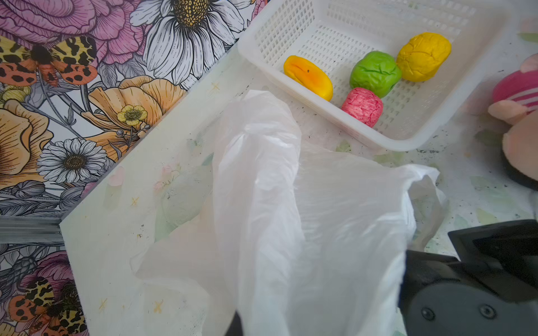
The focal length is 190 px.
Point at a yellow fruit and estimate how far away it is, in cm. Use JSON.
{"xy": [301, 70], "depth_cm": 37.4}
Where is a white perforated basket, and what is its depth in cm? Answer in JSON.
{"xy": [327, 32], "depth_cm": 44.1}
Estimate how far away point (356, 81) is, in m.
0.335
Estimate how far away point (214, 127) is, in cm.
45.5
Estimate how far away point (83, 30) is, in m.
0.334
